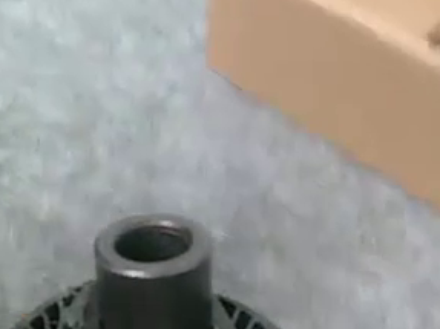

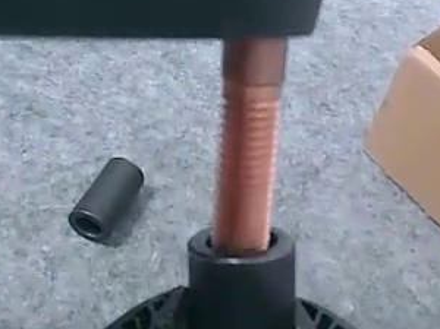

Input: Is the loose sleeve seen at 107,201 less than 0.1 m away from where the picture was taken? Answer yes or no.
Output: no
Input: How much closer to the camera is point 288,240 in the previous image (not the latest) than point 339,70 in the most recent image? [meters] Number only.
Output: 0.097
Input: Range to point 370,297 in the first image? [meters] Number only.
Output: 0.269
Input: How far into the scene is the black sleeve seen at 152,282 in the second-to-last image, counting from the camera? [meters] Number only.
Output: 0.110
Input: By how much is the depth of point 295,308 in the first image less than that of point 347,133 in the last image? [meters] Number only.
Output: 0.082
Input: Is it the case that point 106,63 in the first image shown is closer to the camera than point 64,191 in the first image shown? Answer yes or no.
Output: no
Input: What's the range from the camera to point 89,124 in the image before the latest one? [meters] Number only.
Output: 0.310
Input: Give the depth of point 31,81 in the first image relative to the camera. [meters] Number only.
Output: 0.323
